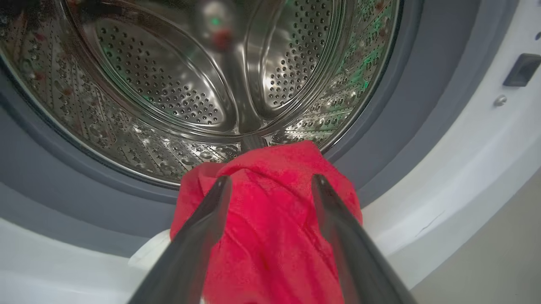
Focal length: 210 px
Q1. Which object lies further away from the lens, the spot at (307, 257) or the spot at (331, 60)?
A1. The spot at (331, 60).

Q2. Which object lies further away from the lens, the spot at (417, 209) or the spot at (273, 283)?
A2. The spot at (417, 209).

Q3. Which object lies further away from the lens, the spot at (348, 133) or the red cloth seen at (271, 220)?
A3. The spot at (348, 133).

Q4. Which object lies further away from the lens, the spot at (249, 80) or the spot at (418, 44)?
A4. The spot at (249, 80).

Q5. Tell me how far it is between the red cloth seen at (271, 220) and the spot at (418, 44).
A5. Approx. 16.3 centimeters.

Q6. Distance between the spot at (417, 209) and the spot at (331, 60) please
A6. Approx. 34.3 centimeters.

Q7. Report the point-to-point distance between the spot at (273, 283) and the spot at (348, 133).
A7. Approx. 15.4 centimeters.

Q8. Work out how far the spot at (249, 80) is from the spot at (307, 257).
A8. Approx. 39.6 centimeters.

